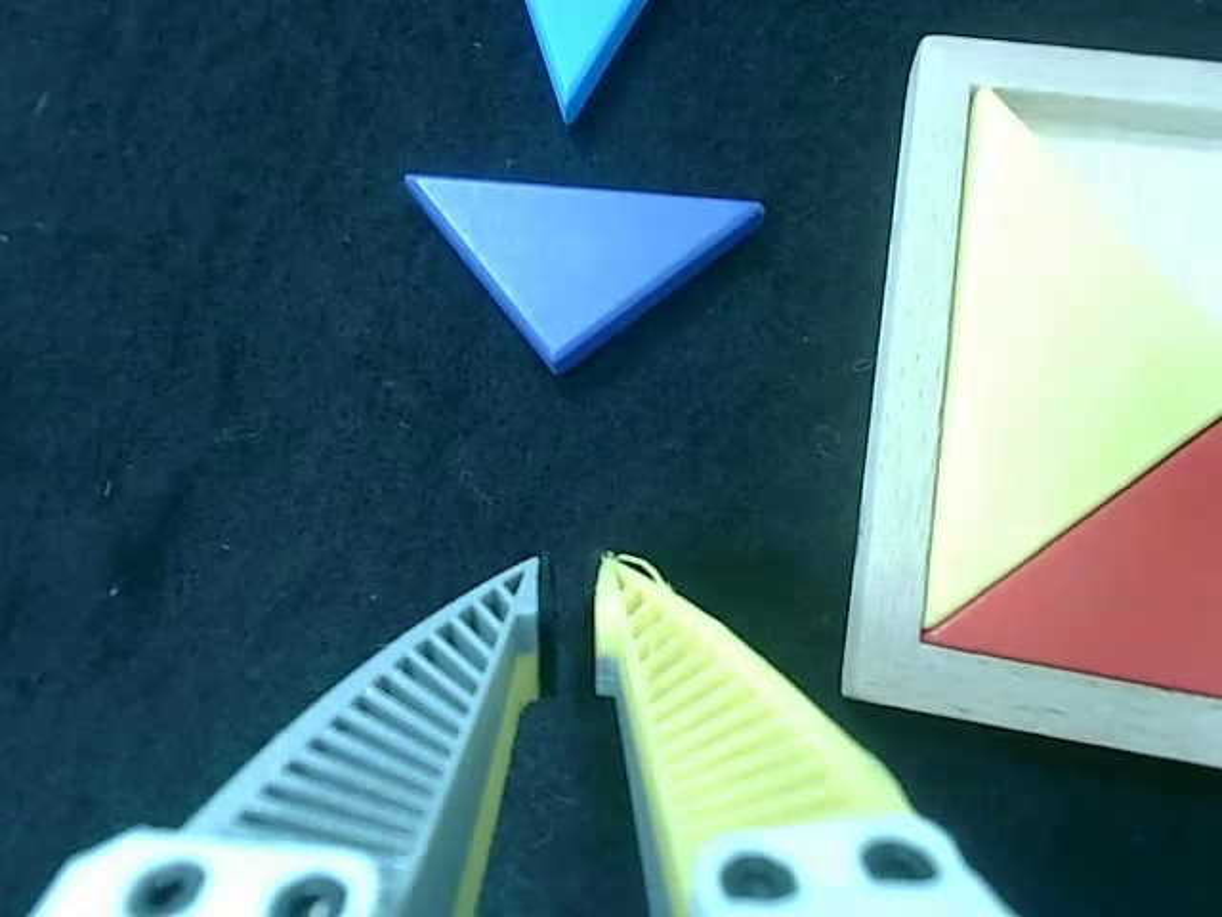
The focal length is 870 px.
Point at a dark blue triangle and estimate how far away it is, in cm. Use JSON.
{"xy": [583, 258], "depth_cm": 15.2}
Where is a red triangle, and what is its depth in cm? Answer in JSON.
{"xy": [1127, 574], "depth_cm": 13.7}
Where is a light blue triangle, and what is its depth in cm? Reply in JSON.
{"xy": [579, 41], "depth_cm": 16.4}
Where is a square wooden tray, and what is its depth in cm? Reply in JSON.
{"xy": [890, 480], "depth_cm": 14.4}
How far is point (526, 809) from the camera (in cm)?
14.0
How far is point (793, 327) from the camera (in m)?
0.155
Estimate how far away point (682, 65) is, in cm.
16.8
